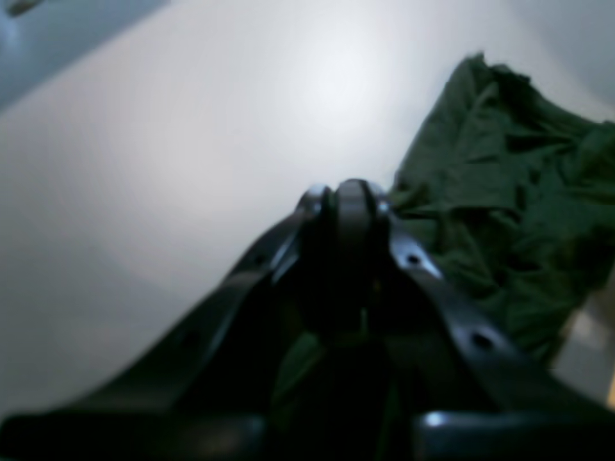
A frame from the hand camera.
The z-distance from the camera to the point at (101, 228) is 0.29 m.
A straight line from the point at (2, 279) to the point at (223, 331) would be 0.29 m long.
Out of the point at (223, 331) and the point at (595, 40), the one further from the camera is the point at (595, 40).
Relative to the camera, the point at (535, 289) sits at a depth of 0.28 m.
